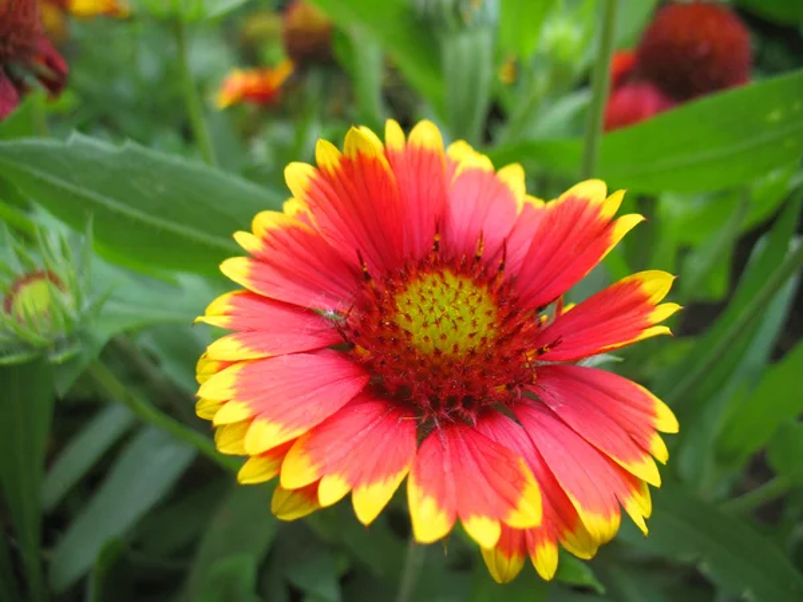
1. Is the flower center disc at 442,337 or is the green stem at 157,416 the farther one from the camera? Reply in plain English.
Of the flower center disc at 442,337 and the green stem at 157,416, the more remote from the camera is the green stem.
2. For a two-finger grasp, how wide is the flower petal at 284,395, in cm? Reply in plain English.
For the flower petal at 284,395, the width is 1.1 cm.
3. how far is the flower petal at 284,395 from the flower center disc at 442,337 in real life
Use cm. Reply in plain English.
Measured in 3D, the distance from the flower center disc at 442,337 to the flower petal at 284,395 is 3.0 cm.
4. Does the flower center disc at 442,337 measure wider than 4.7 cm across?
No.
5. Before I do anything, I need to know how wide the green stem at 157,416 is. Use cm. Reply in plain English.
Edge to edge, the green stem at 157,416 spans 0.3 cm.
